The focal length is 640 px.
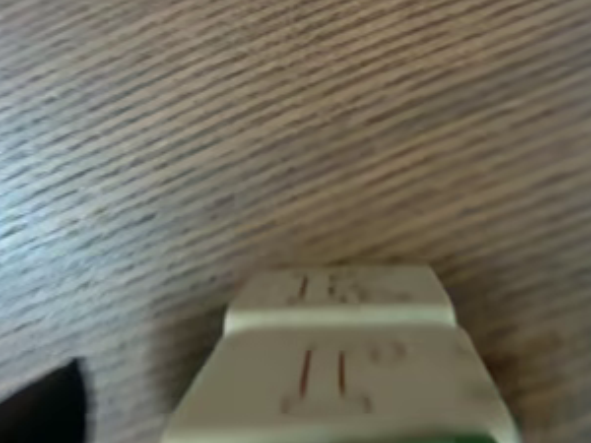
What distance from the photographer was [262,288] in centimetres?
10.6

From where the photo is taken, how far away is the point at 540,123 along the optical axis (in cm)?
10.8

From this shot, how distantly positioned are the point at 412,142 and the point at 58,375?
0.066 metres

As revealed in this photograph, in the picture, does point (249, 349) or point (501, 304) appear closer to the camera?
point (249, 349)

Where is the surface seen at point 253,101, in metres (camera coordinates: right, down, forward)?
(-0.007, -0.021, 0.112)

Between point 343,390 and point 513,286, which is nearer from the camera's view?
point 343,390

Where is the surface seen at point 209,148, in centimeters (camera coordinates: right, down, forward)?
(-1.5, -1.3, 11.4)

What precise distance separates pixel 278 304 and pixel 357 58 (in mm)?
45

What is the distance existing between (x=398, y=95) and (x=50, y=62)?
0.203 feet

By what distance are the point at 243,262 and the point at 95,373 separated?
0.111 ft

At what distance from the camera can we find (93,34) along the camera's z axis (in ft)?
0.374

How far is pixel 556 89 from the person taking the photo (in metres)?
0.107

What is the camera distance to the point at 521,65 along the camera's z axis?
0.350ft

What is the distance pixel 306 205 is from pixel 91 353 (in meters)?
0.048

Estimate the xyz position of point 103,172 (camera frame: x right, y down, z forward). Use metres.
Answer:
(-0.034, -0.009, 0.117)

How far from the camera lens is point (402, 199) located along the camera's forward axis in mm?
112

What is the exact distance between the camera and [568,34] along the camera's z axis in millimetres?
105

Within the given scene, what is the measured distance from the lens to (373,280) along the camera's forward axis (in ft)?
0.344

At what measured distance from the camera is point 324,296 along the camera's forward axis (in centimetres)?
9.8

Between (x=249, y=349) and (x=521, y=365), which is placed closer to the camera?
(x=249, y=349)
